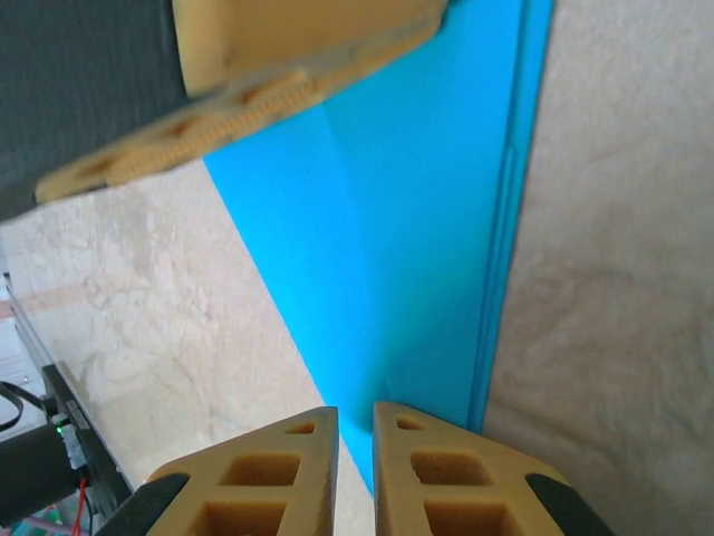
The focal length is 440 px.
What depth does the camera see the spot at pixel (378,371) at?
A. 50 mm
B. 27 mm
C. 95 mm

C

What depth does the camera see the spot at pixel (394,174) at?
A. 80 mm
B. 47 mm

A

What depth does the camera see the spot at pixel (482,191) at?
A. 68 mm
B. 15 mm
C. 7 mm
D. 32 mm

A

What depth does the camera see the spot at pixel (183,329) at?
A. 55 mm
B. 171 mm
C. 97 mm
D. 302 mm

B

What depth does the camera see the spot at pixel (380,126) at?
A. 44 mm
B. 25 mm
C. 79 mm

C

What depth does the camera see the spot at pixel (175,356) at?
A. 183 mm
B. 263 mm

A

